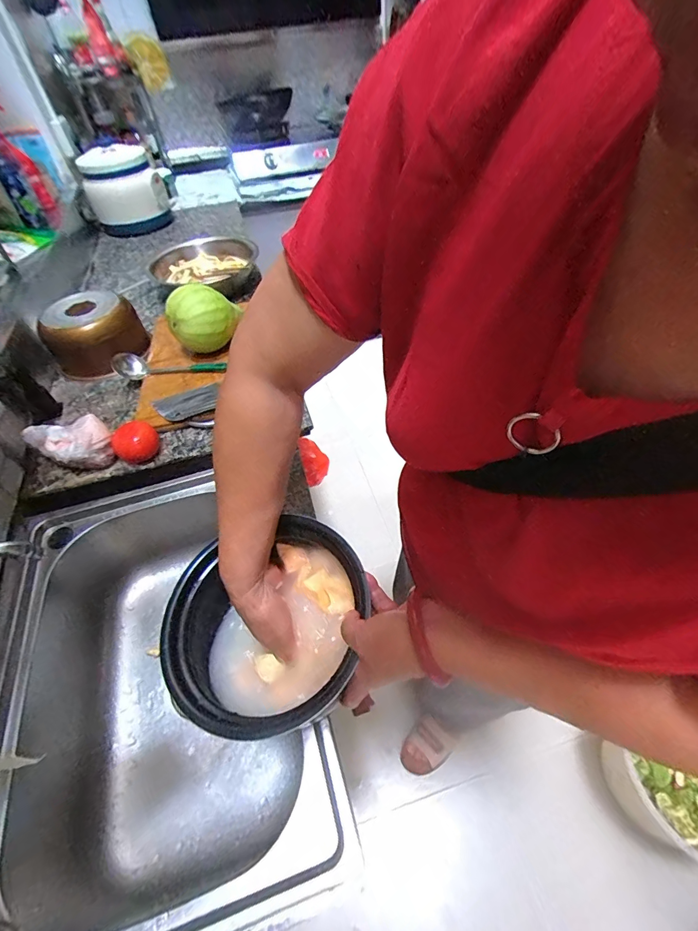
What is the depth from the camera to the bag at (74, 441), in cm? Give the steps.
Opposite edges: (29, 446), (109, 429)
True size across the view ≈ 13.4 cm
Size in pixels = √((109 - 29)² + (446 - 429)²) = 82 px
Focal length ≈ 390 px
Distance from the camera = focal length × true size / size in pixels = 390 × 13.4 / 82 = 63.7 cm
